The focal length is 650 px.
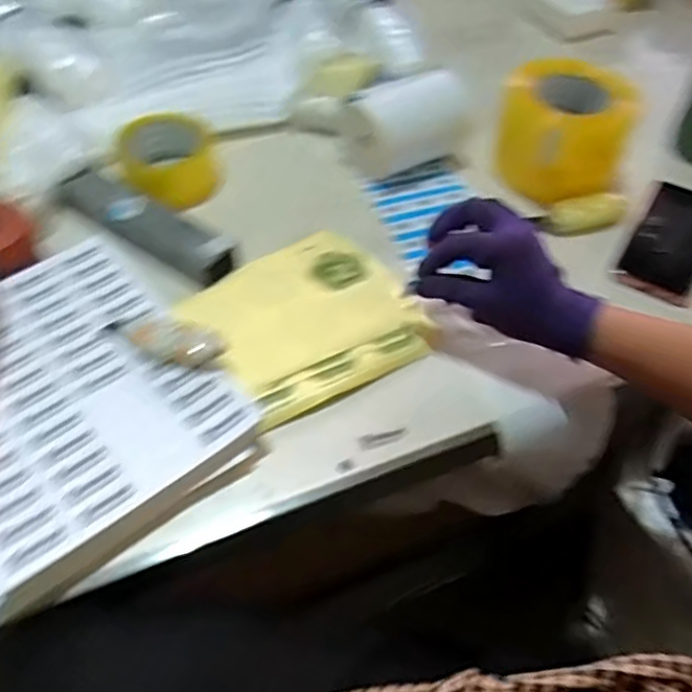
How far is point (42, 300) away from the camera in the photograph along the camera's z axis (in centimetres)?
54.7

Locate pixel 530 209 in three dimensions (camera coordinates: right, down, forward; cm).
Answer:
(19.8, -14.6, 69.7)

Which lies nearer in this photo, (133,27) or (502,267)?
(502,267)

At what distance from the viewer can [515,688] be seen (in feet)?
1.303

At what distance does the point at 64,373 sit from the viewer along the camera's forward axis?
50.4 centimetres

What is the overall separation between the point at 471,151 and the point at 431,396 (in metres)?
0.321

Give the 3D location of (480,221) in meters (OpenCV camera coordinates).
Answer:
(0.107, -0.100, 0.520)

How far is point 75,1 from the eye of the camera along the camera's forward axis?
31.91 inches

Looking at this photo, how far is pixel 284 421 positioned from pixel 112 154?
1.135 feet

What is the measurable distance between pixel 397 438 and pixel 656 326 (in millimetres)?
212

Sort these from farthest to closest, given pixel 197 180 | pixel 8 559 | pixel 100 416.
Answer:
pixel 197 180
pixel 100 416
pixel 8 559

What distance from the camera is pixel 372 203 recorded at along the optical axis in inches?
26.86

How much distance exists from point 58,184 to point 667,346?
56.9cm

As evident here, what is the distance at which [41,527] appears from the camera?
16.87 inches

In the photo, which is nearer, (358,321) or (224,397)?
(224,397)

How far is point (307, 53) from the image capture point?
30.27 inches

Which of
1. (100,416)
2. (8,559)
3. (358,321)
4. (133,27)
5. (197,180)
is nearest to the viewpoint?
(8,559)

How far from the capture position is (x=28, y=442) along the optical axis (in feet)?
1.528

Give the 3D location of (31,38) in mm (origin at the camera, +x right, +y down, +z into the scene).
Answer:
(-361, -354, 748)

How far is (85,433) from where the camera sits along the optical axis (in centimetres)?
47.2

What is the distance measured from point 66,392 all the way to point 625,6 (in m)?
0.912

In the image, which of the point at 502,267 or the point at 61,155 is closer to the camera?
the point at 502,267

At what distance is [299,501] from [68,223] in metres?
0.362
